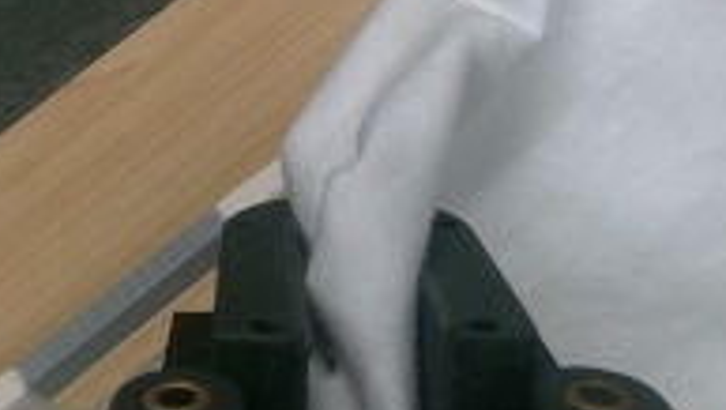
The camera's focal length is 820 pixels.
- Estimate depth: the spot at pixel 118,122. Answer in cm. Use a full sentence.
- The spot at pixel 118,122 has a depth from the camera of 37.7 centimeters.
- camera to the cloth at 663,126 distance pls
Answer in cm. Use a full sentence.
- Looking through the camera, the cloth at 663,126 is about 10.1 centimeters away.
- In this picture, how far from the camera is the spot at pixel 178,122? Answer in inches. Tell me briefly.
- The spot at pixel 178,122 sits 14.6 inches from the camera.
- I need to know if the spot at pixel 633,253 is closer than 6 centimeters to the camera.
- no
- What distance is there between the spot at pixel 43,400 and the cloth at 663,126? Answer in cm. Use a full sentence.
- Measured in 3D, the distance from the spot at pixel 43,400 to the cloth at 663,126 is 20.5 centimeters.
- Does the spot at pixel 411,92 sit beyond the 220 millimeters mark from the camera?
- no
